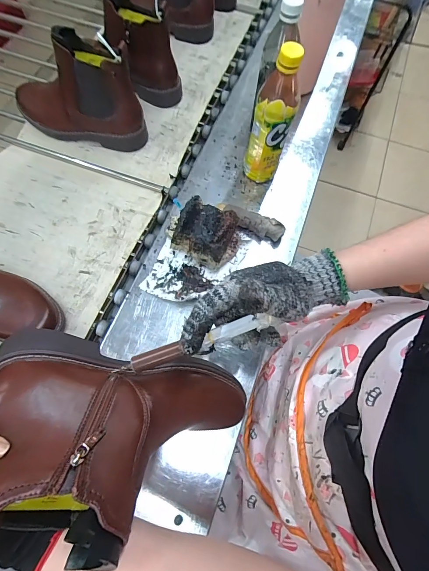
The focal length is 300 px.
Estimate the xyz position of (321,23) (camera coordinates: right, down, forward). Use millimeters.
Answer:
(182, -449, 520)

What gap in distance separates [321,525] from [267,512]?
9.9cm

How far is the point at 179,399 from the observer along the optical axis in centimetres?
32.8

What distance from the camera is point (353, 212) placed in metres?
1.458

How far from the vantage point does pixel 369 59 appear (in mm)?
1196

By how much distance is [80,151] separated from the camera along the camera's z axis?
2.026ft

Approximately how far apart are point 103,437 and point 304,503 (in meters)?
0.216

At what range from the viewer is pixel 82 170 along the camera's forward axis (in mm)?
602

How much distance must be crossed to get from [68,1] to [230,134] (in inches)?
25.79

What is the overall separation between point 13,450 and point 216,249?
12.46 inches

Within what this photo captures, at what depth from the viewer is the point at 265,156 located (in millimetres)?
502

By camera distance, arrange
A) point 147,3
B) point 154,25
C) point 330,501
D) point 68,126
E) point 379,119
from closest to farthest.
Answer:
point 330,501 < point 154,25 < point 68,126 < point 147,3 < point 379,119

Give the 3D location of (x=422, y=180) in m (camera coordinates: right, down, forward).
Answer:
(1.003, -0.506, 1.467)

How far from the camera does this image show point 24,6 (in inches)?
31.89

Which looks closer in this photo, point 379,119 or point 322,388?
point 322,388

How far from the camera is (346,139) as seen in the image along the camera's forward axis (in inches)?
60.87

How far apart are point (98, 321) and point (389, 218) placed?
57.26 inches

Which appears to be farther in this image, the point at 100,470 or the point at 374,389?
the point at 374,389

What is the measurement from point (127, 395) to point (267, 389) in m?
0.224

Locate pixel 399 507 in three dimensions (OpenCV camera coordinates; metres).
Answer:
(0.107, 0.129, 0.176)

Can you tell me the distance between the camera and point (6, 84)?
0.676m

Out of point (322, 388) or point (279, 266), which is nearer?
point (279, 266)

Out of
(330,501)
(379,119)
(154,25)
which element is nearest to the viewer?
(330,501)
